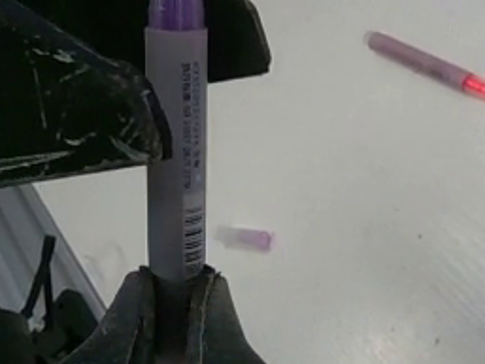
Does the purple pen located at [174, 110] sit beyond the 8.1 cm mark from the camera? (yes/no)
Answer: Yes.
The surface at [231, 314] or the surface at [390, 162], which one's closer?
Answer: The surface at [231, 314], by the look of it.
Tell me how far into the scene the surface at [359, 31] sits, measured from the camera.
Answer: The surface at [359, 31] sits about 49.8 cm away.
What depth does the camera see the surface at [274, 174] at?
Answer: 50.5 cm, roughly.
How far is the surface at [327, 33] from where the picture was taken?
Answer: Roughly 51.4 cm from the viewpoint.
